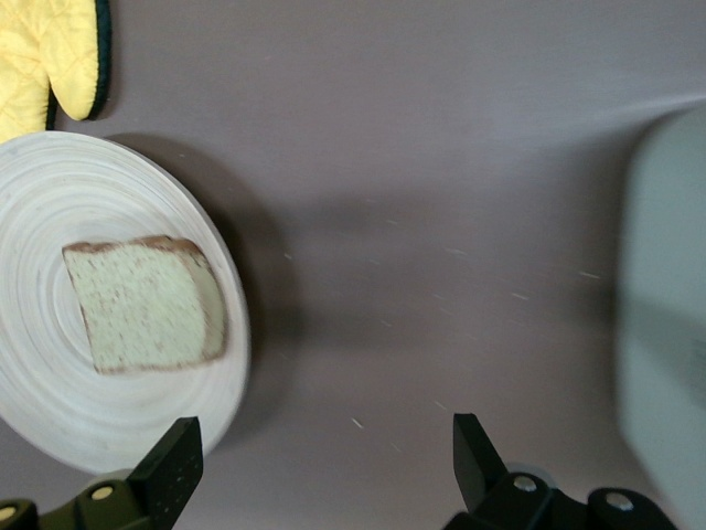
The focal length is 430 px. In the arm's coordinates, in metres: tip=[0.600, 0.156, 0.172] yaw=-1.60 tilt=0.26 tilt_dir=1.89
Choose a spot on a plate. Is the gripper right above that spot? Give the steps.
Plate: at (72, 188)
Going straight down, the gripper lands at: (395, 297)
Gap right in the image ~ -0.262 m
Gap up in the image ~ 0.087 m
Image right, in the arm's axes = (cos(yaw), sin(yaw)) = (cos(-1.60), sin(-1.60)) = (-0.029, -1.000)
Image up, in the arm's axes = (-sin(yaw), cos(yaw)) = (1.000, -0.029)
Move = gap right * image right + gap up * image up = -0.262 * (-0.029, -1.000) + 0.087 * (1.000, -0.029) = (0.095, 0.259) m
Goal = tip + move = (0.600, 0.156) + (0.095, 0.259) = (0.695, 0.415) m
Distance to move = sqrt(0.095**2 + 0.259**2) = 0.276 m
Lined up (within 0.02 m)? 0.276 >= 0.02, so no
